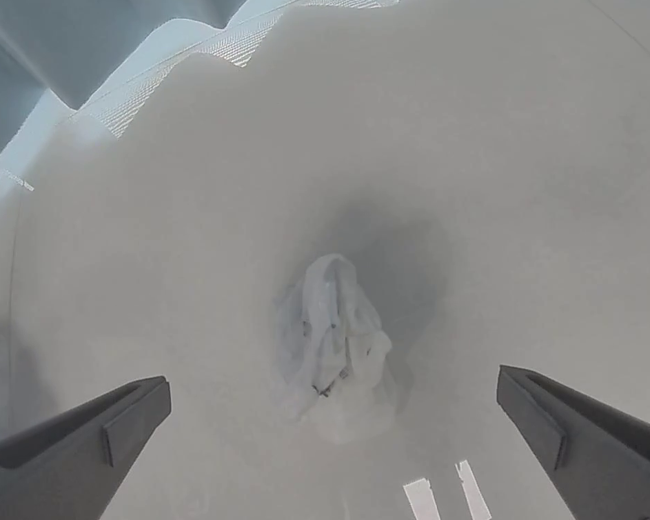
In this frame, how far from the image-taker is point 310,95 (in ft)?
1.134

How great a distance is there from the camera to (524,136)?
10.81 inches

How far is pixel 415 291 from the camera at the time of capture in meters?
0.259

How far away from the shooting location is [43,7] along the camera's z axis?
275 millimetres

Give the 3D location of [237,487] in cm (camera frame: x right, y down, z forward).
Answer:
(-6.5, 17.0, 24.3)

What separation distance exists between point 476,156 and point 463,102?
0.063 m

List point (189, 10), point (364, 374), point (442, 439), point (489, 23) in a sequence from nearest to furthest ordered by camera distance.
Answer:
1. point (364, 374)
2. point (442, 439)
3. point (489, 23)
4. point (189, 10)

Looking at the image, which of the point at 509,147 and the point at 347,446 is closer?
the point at 347,446

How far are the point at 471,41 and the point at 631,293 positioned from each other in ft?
0.960

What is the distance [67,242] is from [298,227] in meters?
0.289

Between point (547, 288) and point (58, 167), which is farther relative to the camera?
point (58, 167)

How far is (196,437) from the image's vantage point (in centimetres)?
26.3

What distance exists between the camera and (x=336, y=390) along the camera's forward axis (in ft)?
0.616

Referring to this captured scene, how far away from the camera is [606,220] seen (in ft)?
0.775

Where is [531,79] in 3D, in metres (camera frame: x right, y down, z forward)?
(0.204, -0.172, 0.290)

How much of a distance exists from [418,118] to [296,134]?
0.119 m

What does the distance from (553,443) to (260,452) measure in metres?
0.227

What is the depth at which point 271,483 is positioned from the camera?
24.0 cm

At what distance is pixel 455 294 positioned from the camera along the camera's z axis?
0.251 meters

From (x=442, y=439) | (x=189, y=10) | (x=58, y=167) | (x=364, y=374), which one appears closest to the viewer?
(x=364, y=374)

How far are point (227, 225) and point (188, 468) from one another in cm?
20.7

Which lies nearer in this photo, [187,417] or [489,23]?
[187,417]

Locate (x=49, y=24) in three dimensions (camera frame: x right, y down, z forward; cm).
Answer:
(-32.3, -25.6, 29.3)
